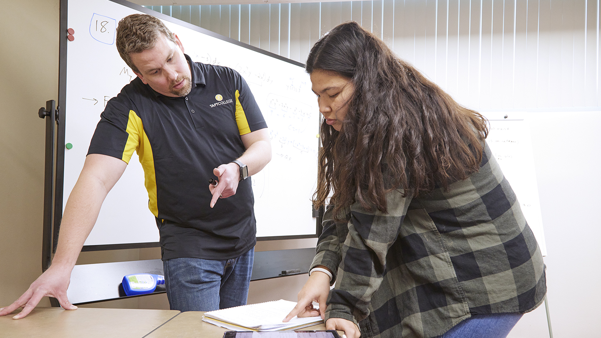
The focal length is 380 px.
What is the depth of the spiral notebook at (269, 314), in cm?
82.6
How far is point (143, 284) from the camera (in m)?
1.646
